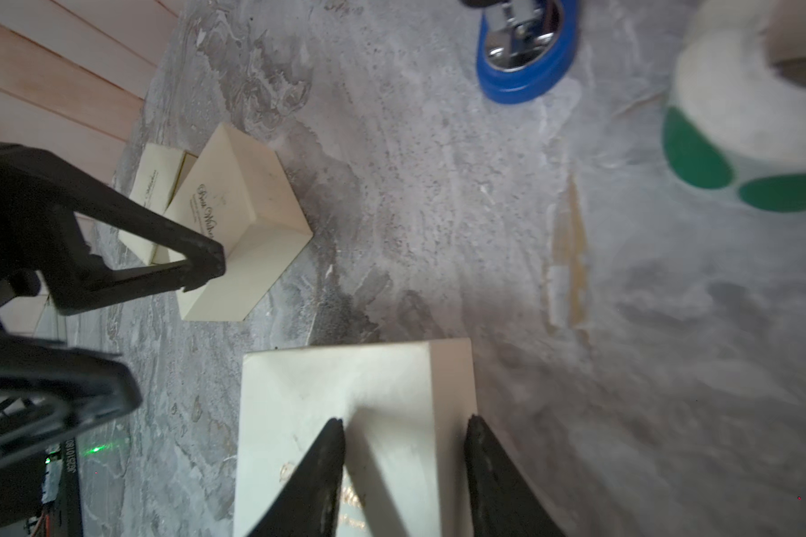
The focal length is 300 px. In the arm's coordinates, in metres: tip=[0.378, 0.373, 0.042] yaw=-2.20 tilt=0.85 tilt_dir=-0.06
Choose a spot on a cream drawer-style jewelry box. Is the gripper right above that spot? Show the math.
Cream drawer-style jewelry box: pixel (235, 200)
Spot straight below the gripper: (409, 436)
Error right in the image ≈ -0.101 m
Error up in the image ≈ 0.092 m
Image right, in the arm's axes = (cos(yaw), sin(yaw)) = (cos(-2.20), sin(-2.20)) = (-0.589, -0.808)
Image up, in the arm's axes = (-sin(yaw), cos(yaw)) = (0.808, -0.589)
Move = error right * image right + error up * image up = -0.101 * (-0.589, -0.808) + 0.092 * (0.808, -0.589) = (0.134, 0.027) m
New position = tip + move = (0.378, 0.373) + (0.134, 0.027) = (0.512, 0.400) m
Distance to move = sqrt(0.134^2 + 0.027^2) = 0.137 m
Lined up (within 0.02 m)? 0.137 >= 0.02, so no
